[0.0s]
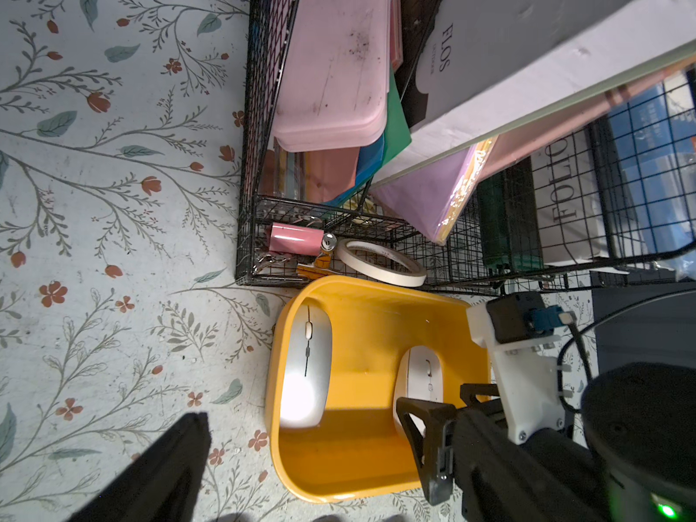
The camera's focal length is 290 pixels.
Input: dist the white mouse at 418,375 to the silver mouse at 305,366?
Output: 13.9cm.
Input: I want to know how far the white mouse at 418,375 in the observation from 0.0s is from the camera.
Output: 33.2cm.
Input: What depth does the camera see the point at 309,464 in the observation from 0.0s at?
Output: 25.1cm.
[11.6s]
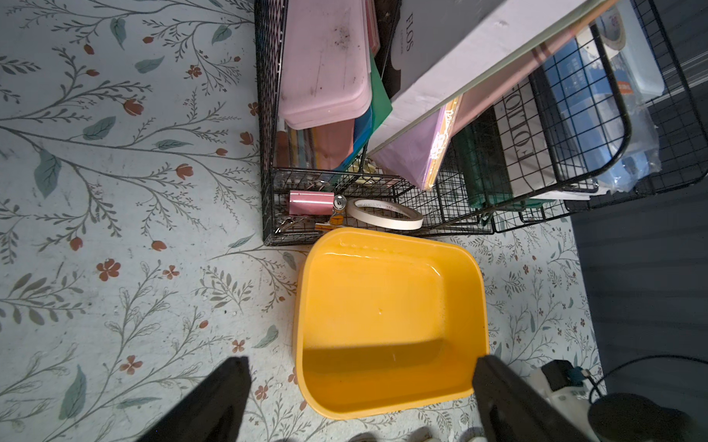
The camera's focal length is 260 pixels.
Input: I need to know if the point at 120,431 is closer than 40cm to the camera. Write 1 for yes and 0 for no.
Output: 1
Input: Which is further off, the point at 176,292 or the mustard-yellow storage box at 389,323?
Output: The mustard-yellow storage box at 389,323.
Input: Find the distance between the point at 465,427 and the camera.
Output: 35.7cm.
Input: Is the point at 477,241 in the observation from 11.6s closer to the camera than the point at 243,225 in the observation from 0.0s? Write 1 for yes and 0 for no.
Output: 0
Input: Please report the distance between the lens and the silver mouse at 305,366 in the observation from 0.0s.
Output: 26.2cm.
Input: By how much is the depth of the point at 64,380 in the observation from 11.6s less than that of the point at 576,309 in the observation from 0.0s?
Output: 37.8cm.
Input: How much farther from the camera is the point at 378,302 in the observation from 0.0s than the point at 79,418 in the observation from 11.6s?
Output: 12.5cm.
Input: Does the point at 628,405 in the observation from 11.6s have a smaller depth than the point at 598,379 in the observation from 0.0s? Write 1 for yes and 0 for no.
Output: 0
